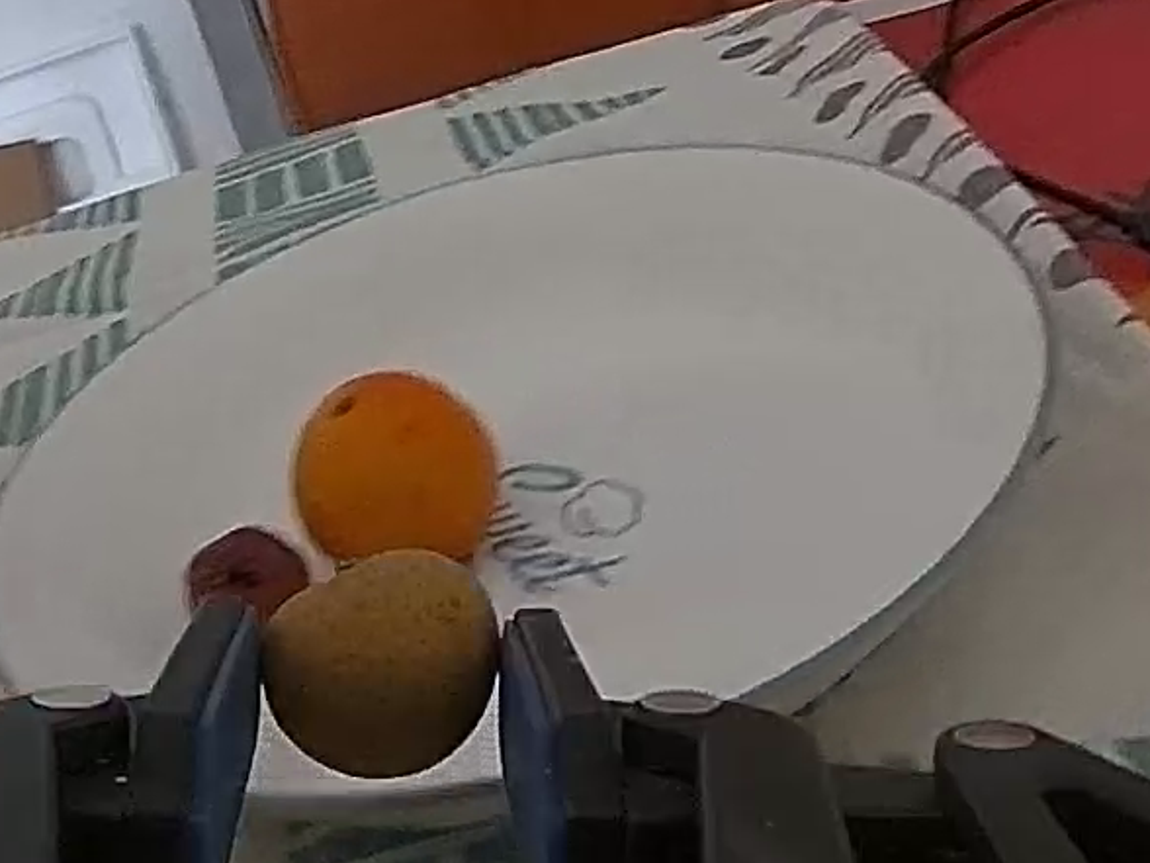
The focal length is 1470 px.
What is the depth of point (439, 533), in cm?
27.3
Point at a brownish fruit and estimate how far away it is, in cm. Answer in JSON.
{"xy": [245, 562], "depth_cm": 26.7}
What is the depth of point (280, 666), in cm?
12.9
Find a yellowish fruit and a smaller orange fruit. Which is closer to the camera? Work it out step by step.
Yellowish fruit: pixel (374, 658), depth ~ 12.7 cm
Smaller orange fruit: pixel (398, 464), depth ~ 27.3 cm
Depths: 12.7 < 27.3
Closer: yellowish fruit
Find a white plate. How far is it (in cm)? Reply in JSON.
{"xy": [755, 384], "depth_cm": 29.4}
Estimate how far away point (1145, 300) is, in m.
0.302
